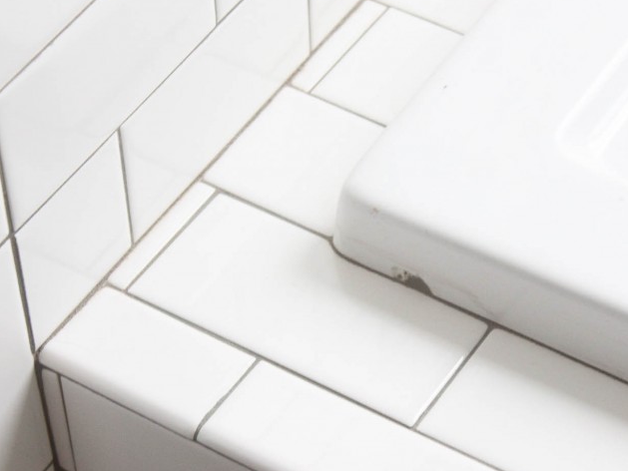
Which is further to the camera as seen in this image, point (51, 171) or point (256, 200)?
point (256, 200)

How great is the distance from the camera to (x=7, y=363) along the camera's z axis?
795 mm

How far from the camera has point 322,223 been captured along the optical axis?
887mm

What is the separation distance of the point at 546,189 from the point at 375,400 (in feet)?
0.53

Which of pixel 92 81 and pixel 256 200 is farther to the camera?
pixel 256 200

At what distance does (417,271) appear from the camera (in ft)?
2.75

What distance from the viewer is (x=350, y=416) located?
785 millimetres

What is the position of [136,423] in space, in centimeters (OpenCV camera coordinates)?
(-10, 11, 81)

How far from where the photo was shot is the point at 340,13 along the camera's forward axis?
1018mm

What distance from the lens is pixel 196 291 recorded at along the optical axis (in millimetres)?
849

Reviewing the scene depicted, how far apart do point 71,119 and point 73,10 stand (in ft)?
0.21

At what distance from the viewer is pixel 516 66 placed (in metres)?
0.91

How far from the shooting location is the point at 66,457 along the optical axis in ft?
2.91

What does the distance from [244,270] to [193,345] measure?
6 cm

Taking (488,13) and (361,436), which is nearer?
(361,436)

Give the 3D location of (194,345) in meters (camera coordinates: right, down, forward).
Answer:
(-0.07, 0.06, 0.82)

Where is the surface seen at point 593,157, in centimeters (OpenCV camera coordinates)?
(18, -5, 91)

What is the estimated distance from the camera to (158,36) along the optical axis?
2.64 ft

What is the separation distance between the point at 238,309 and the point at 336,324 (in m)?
0.06

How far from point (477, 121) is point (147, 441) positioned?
275 millimetres

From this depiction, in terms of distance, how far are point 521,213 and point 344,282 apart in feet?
0.37
